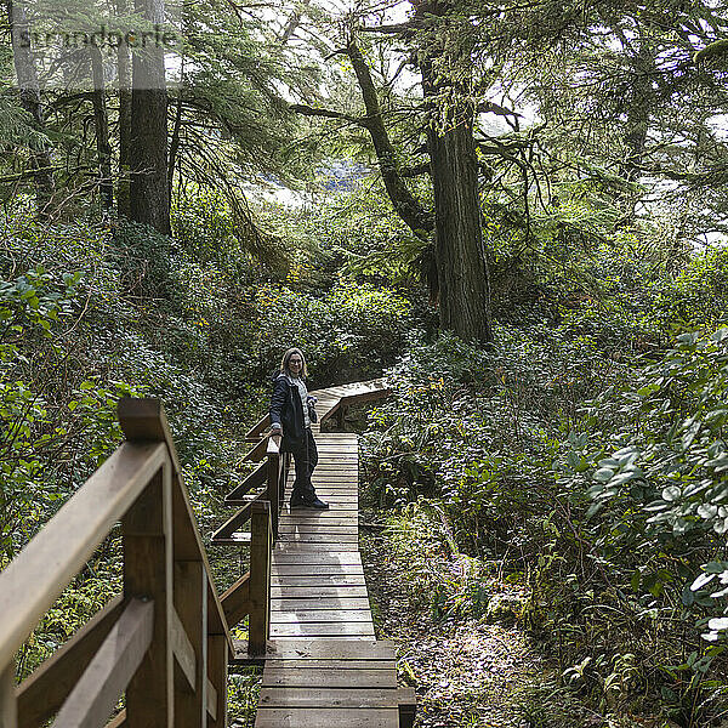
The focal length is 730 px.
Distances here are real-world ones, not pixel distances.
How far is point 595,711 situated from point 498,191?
13.0 m

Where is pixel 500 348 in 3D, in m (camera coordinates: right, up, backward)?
(2.35, 0.26, -12.66)

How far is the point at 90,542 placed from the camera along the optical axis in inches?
48.1

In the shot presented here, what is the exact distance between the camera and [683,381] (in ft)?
14.8

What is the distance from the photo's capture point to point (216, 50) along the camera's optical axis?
49.1 ft

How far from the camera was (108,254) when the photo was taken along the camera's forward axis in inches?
476

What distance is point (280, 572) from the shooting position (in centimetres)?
679

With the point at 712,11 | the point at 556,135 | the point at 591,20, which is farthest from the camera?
the point at 556,135

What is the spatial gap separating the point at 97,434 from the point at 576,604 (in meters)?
4.23

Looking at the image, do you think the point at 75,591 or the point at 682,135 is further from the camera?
the point at 682,135

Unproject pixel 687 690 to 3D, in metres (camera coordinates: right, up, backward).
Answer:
(1.91, -1.93, -4.35)

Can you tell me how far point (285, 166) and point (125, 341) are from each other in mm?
8109

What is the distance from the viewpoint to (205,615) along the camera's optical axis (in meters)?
2.33

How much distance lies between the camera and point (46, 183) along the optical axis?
459 inches

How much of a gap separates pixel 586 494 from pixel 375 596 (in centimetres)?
452

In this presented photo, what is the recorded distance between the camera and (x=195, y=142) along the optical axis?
1706cm

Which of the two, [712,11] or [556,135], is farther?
[556,135]

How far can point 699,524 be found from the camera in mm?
3904

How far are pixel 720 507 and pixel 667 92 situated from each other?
7549 mm

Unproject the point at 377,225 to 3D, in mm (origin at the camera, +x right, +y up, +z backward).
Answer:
(360, 3588, -18984)

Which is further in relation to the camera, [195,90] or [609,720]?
[195,90]

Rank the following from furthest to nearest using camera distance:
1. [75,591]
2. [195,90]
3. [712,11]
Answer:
[195,90]
[712,11]
[75,591]

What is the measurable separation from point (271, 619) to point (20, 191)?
753cm
